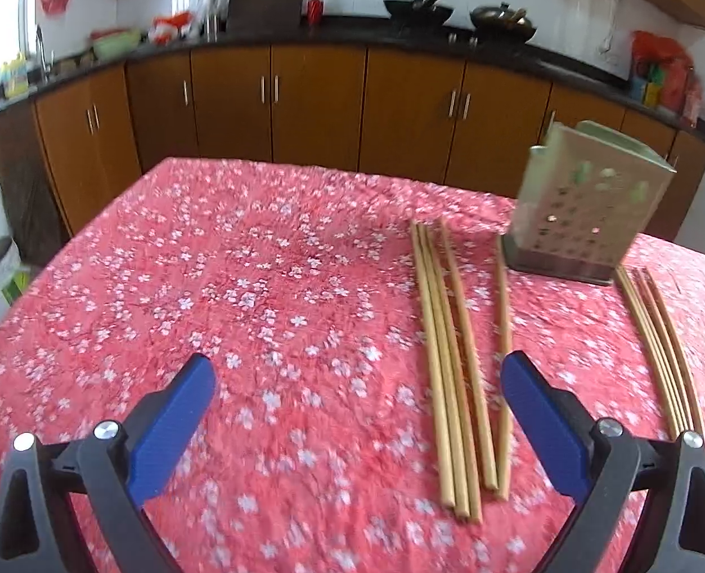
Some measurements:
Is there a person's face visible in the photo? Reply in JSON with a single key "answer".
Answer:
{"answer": "no"}
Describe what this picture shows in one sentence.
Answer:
A gripper with two blue-padded fingers is held over a table with a red floral cover, on which chopsticks and a perforated utensil holder sit, with kitchen cabinets behind.
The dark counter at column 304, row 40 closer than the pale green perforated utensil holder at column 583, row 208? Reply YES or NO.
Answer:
NO.
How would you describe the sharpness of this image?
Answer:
Slightly soft, with mild blur.
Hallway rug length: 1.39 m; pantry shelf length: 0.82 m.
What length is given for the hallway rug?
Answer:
The hallway rug is 1.39 m long.
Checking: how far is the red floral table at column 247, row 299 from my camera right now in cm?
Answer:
25.2
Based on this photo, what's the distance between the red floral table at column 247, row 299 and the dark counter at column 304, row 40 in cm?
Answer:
122.9
